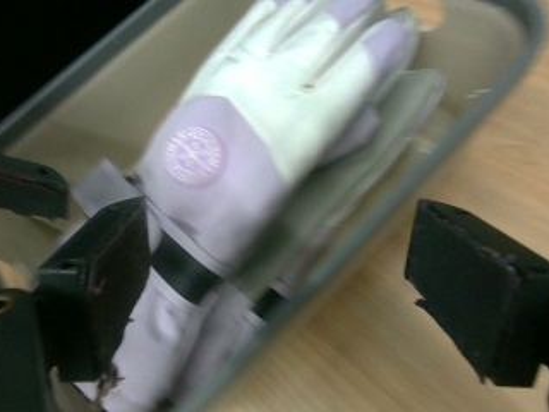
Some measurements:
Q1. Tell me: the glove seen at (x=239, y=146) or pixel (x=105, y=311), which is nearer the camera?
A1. Pixel (x=105, y=311)

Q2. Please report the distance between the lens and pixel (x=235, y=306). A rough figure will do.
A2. Roughly 18 cm

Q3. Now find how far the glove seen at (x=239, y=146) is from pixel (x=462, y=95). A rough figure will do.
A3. Roughly 14 cm

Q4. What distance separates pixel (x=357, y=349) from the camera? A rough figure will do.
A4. Roughly 20 cm

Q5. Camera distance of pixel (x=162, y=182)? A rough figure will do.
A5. Roughly 18 cm

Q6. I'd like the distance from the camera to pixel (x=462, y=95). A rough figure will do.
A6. Roughly 23 cm

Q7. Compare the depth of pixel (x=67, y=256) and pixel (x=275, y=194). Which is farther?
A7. Pixel (x=275, y=194)

